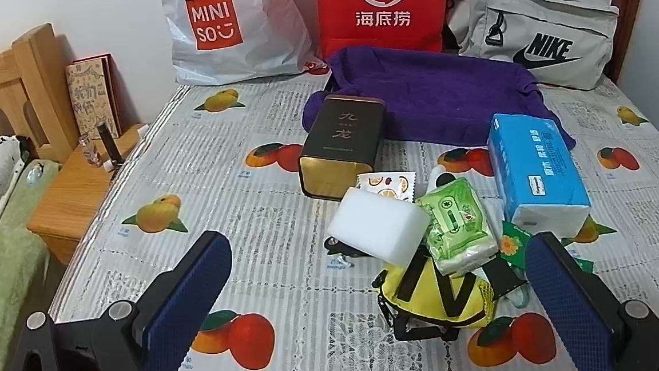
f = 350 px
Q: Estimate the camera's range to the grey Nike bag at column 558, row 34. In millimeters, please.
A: around 575 mm
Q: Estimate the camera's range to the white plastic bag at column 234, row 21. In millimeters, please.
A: around 489 mm
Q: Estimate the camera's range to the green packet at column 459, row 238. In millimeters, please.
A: around 274 mm
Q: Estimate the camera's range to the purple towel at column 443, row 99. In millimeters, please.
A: around 556 mm
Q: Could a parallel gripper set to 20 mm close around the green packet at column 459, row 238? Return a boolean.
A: false
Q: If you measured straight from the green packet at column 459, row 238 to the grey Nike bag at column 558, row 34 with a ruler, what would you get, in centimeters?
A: around 48.5 cm
